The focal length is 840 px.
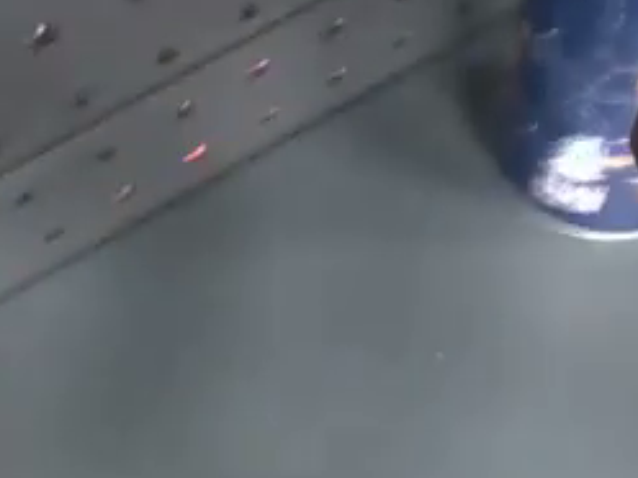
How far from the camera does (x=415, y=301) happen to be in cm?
25.4

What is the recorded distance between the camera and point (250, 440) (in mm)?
239

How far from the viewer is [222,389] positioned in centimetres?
24.5

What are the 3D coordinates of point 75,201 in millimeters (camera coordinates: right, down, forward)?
(-70, -11, 244)

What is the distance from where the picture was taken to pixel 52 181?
0.759 feet

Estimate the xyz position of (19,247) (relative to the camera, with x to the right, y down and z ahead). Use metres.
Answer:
(-0.088, 0.003, 0.245)

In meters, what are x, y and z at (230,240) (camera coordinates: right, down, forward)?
(-0.028, 0.000, 0.265)

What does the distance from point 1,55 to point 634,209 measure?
0.175 meters

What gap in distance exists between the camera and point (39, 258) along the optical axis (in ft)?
0.837

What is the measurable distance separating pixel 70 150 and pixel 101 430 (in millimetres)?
79

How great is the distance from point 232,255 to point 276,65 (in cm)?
5.9

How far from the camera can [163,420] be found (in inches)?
9.54

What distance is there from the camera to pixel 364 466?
0.234 metres

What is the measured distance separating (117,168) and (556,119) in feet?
0.398

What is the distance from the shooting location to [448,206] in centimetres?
26.6

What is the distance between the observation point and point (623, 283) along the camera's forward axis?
0.835ft

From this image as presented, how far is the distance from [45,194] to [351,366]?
98 millimetres

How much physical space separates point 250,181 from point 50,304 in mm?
73
